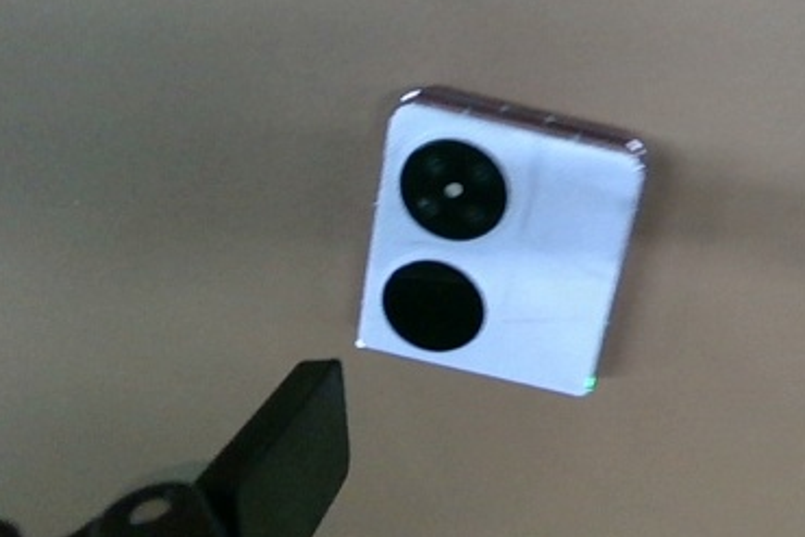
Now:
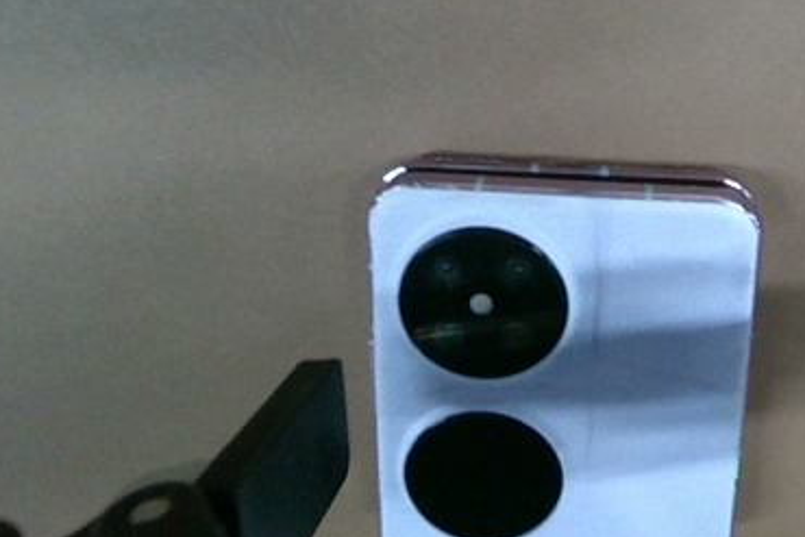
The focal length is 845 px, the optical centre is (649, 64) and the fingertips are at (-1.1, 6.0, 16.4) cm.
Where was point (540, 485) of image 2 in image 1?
[470, 318]
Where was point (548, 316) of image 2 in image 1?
[494, 206]
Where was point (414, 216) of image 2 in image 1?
[419, 125]
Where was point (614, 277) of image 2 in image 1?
[541, 189]
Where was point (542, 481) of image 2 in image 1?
[472, 315]
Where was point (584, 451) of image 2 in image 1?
[503, 299]
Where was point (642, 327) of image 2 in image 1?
[554, 225]
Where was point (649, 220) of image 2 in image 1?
[571, 156]
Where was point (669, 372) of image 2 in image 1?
[567, 258]
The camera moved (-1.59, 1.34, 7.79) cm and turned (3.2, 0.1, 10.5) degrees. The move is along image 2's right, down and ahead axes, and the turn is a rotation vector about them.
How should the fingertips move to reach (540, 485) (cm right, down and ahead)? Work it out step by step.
Same point in image 1: (470, 318)
Lens distortion: small
Corrected for the turn = (470, 318) rotated by (-3.2, -0.1, -10.5) degrees = (520, 400)
Disparity in y = 400 - 485 = -85 px
Pixels from centre = 400 - 64 = 336 px
Depth = (focal length * move down - pixels from centre * move ahead) / disparity = (845 * 1.34 - 336 * 7.79) / (-85) = (1132.3 - 2617.44) / (-85) = -1485.14 / (-85) = 17.5 cm
Right of the camera = (x - centre x) * depth / focal length = (540 - 649) * 17.5 / 845 = -2.3 cm
Down from the camera = (y - centre y) * depth / focal length = (485 - 64) * 17.5 / 845 = 8.7 cm
From the fingertips = (right, down, depth) - fingertips = (-2.3, 8.7, 17.5) - (-1.1, 6.0, 16.4) = (-1.2, 2.7, 1.1) cm
Would the fingertips close on that exact spot? no
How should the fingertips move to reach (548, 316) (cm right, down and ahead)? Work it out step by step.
Same point in image 1: (494, 206)
Lens distortion: small
Corrected for the turn = (494, 206) rotated by (-3.2, -0.1, -10.5) degrees = (524, 281)
Disparity in y = 281 - 316 = -35 px
Pixels from centre = 281 - 64 = 217 px
Depth = (focal length * move down - pixels from centre * move ahead) / disparity = (845 * 1.34 - 217 * 7.79) / (-35) = (1132.3 - 1690.43) / (-35) = -558.13 / (-35) = 15.9 cm
Right of the camera = (x - centre x) * depth / focal length = (548 - 649) * 15.9 / 845 = -1.9 cm
Down from the camera = (y - centre y) * depth / focal length = (316 - 64) * 15.9 / 845 = 4.7 cm
From the fingertips = (right, down, depth) - fingertips = (-1.9, 4.7, 15.9) - (-1.1, 6.0, 16.4) = (-0.8, -1.3, -0.5) cm
Would the fingertips close on that exact spot? maybe
